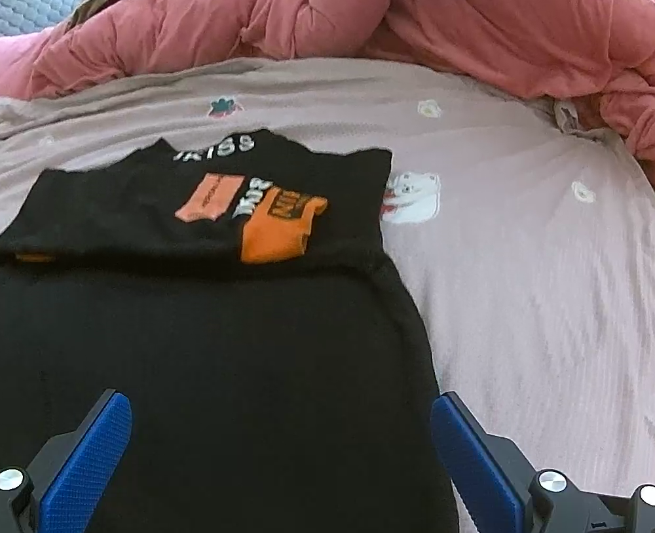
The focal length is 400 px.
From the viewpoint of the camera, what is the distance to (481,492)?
7.9cm

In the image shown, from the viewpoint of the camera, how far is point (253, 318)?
250 mm

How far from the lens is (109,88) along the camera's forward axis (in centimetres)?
57.4

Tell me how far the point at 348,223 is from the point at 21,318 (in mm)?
268

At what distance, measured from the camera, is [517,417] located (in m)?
0.193

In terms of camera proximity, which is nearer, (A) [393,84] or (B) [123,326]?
(B) [123,326]

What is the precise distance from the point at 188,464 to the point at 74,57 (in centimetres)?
70.7

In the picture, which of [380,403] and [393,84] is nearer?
[380,403]

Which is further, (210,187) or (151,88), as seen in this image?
(151,88)

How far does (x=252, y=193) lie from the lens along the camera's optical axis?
0.342m

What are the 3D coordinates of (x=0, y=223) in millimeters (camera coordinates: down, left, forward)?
(-60, 391, 367)

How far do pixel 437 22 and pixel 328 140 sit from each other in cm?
31.8

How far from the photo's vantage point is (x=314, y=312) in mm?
254

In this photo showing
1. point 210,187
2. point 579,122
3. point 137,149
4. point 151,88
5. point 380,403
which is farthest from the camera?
point 151,88

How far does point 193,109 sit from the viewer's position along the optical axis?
534 mm

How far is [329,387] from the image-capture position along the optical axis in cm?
21.0

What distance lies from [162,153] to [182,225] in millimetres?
173

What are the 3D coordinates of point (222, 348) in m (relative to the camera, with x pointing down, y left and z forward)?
(0.048, 0.062, 0.229)

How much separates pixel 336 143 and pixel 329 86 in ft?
0.576

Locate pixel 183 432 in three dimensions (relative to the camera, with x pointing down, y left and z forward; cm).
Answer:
(8.5, 7.3, 18.4)

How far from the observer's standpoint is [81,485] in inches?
2.79

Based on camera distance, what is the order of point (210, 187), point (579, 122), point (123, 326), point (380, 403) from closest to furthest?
point (380, 403)
point (123, 326)
point (210, 187)
point (579, 122)

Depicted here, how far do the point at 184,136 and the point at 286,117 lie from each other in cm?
13.2
